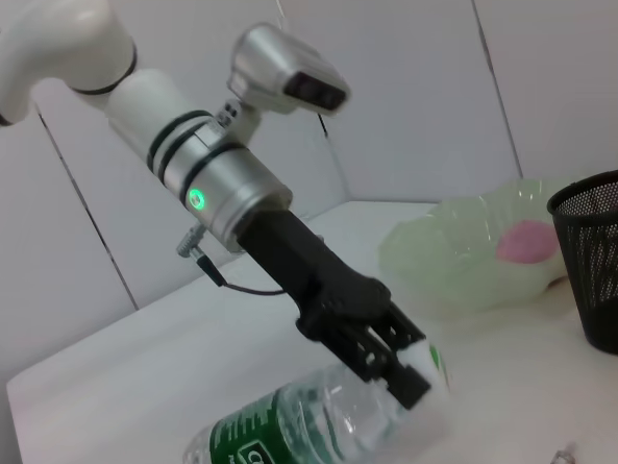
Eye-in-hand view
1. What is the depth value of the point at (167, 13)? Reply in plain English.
Roughly 36.7 inches from the viewpoint.
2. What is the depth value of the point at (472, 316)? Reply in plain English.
Roughly 21.7 inches from the viewpoint.
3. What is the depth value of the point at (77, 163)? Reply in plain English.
Roughly 35.8 inches from the viewpoint.
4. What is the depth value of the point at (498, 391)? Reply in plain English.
Roughly 17.1 inches from the viewpoint.
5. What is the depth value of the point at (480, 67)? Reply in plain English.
Roughly 28.2 inches from the viewpoint.
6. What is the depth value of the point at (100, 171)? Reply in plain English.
Roughly 36.4 inches from the viewpoint.
